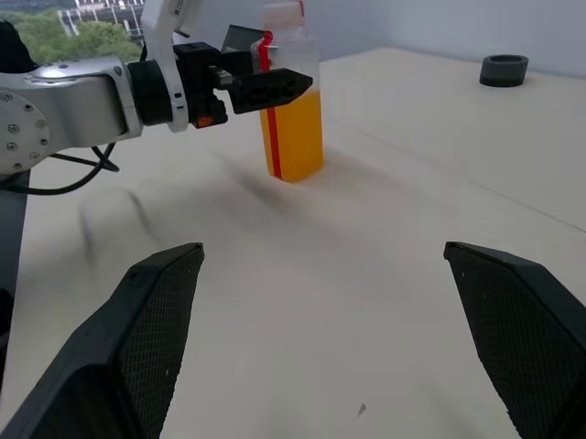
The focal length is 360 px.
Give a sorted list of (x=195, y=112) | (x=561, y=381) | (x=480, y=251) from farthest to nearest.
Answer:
(x=195, y=112), (x=480, y=251), (x=561, y=381)

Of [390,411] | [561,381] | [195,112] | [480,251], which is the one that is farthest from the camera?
[195,112]

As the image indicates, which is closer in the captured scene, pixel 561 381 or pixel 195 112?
pixel 561 381

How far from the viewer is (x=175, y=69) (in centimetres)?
26.3

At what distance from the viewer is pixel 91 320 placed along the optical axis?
2.49 inches

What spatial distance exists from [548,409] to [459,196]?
313 mm

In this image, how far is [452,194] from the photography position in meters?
0.350

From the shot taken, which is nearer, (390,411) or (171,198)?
(390,411)

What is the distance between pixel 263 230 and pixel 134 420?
0.879 feet

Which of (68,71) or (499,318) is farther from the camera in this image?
(68,71)

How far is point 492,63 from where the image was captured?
1.827 feet

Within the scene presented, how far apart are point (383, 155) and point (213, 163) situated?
208 mm

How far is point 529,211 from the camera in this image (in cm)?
31.8

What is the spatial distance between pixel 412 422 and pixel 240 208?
9.57 inches

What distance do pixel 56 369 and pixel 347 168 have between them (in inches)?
15.03

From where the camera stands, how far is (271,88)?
0.274 meters

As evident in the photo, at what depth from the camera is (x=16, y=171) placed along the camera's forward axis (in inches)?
9.84

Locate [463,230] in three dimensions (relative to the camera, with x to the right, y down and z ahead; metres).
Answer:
(0.150, 0.010, 0.304)

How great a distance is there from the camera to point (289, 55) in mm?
305

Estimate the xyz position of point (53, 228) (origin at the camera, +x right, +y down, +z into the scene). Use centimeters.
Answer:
(-23.9, 1.0, 36.6)

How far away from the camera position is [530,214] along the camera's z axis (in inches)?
12.43

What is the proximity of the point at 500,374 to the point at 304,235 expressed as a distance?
0.797 feet

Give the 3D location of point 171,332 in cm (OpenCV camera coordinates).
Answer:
(-2.5, 2.5, 7.8)
